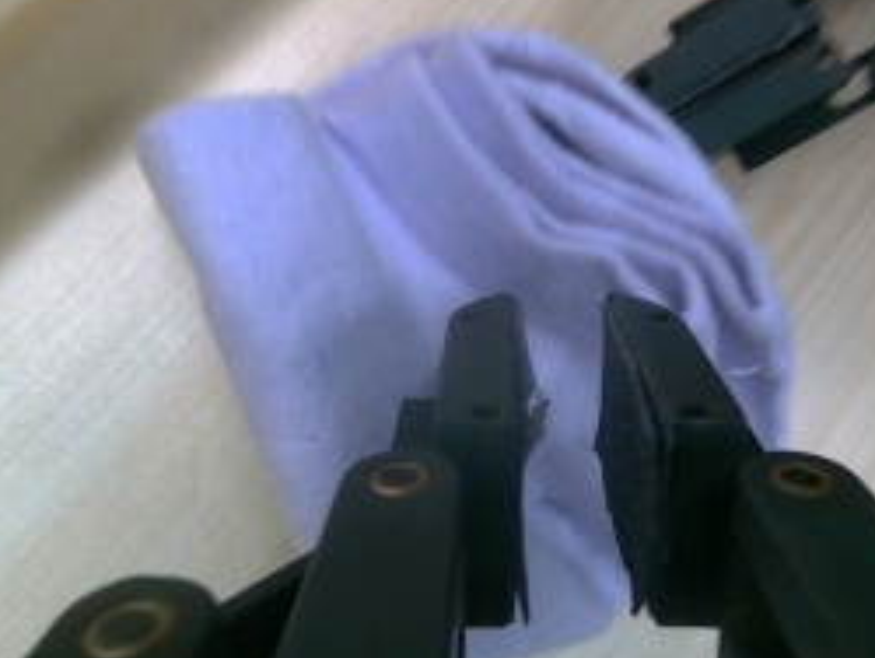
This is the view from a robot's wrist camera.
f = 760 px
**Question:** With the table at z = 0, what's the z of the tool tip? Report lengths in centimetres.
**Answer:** 2.8

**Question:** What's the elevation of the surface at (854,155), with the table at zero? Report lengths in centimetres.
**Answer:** 0.0

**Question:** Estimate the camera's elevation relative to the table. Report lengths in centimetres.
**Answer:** 13.5

